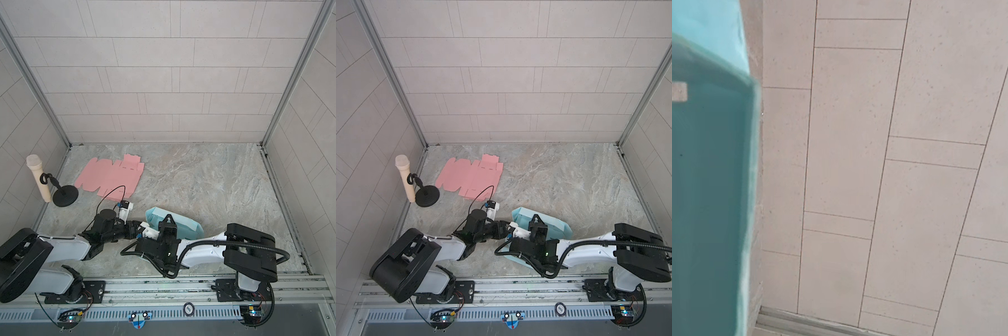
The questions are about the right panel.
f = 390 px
Measured from the camera, is the spot at x=839, y=307 farther than the spot at x=999, y=37? Yes or no?
=> yes
Which sits further from the lens, the spot at x=813, y=231 or the spot at x=915, y=96?
=> the spot at x=813, y=231
Report the depth value at the spot at x=859, y=43.
=> 23.5 inches
What's the camera depth reading for the spot at x=843, y=100?
=> 25.1 inches
